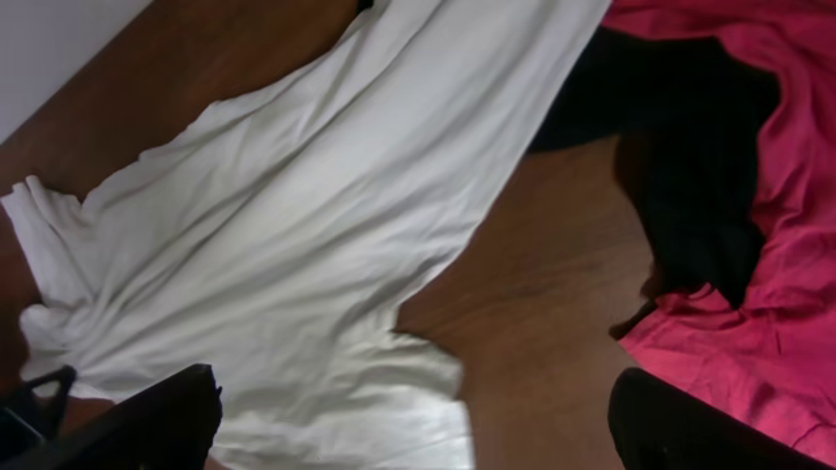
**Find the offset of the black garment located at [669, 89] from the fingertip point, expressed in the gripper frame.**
Approximately 18.0 centimeters right, 4.0 centimeters up and 24.5 centimeters forward.

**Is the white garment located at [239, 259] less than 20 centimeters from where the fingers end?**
no

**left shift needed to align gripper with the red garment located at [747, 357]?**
no

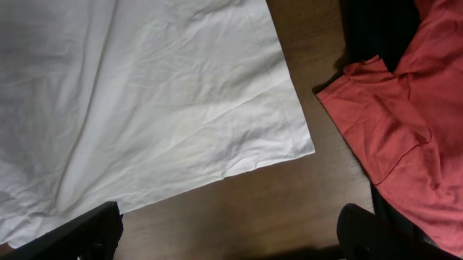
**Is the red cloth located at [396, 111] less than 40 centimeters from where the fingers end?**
yes

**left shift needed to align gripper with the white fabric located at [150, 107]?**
yes

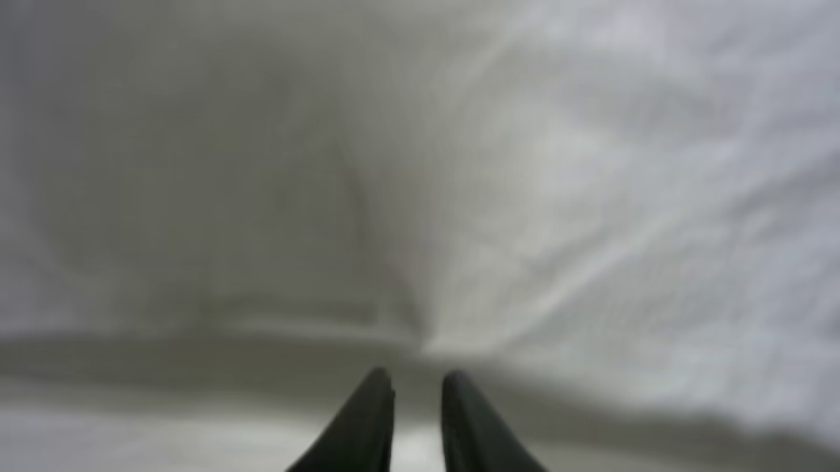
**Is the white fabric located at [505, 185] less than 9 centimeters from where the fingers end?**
yes

